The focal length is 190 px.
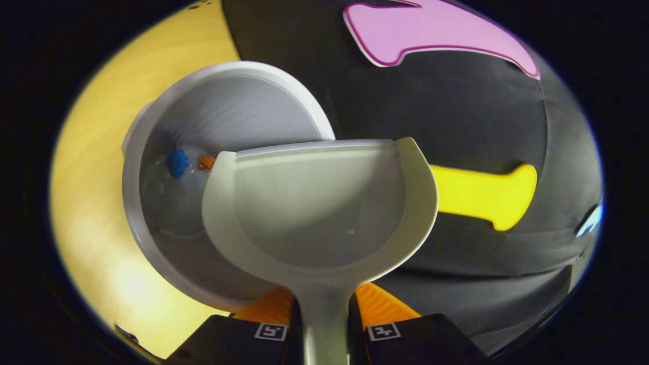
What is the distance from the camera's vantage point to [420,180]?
151 mm

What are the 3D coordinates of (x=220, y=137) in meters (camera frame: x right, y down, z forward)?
(-0.119, -0.062, 0.185)

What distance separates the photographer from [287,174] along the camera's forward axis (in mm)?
171

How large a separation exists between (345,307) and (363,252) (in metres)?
0.06

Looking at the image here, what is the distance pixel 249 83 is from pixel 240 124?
0.178ft

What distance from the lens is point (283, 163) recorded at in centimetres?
17.4

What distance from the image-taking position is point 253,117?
0.17m

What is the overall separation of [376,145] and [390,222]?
85mm

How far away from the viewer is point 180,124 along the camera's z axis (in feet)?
0.49

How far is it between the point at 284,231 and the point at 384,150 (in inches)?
5.06

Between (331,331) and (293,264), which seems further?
(293,264)

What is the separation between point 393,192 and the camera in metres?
0.17

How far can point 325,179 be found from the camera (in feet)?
0.55

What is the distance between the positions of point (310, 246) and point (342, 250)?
0.03 metres

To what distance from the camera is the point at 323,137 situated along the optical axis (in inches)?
7.20

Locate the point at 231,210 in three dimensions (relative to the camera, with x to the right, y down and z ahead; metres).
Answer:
(-0.089, 0.028, 0.159)

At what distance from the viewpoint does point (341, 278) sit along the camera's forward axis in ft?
0.39

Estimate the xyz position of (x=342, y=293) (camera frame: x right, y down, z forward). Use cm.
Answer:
(1.2, 8.1, 9.9)

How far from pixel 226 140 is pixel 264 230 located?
4.92 inches

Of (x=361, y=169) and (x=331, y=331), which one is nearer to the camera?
(x=331, y=331)
